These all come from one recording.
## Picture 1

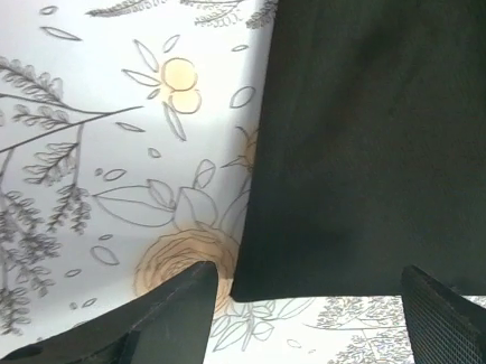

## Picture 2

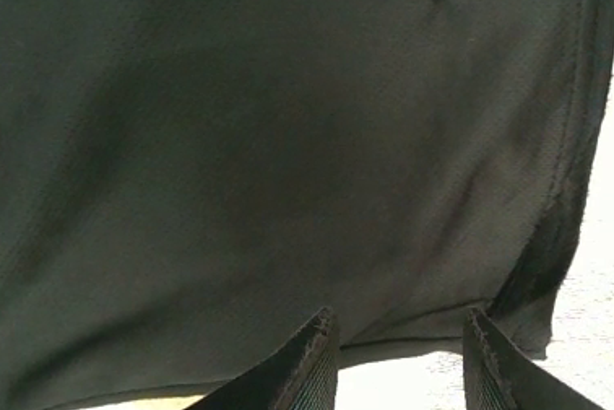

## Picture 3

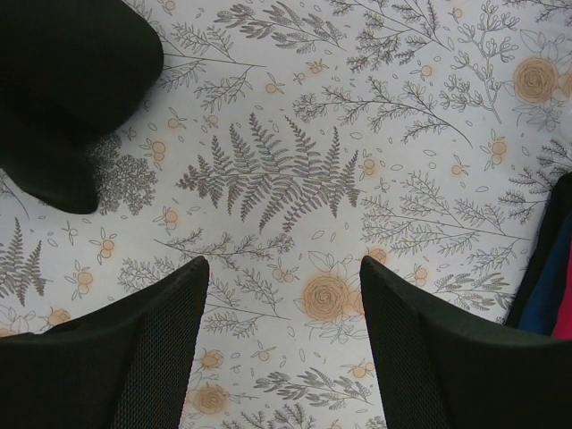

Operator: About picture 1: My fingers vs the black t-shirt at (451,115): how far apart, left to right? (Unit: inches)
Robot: Just about 2.4 inches right.
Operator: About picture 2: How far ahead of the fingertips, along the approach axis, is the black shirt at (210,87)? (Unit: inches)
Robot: 1.9 inches more.
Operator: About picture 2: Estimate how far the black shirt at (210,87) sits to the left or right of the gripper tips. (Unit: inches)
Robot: About 1.8 inches left.
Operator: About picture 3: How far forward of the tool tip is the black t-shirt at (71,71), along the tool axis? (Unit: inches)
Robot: 6.4 inches from the fingertips.
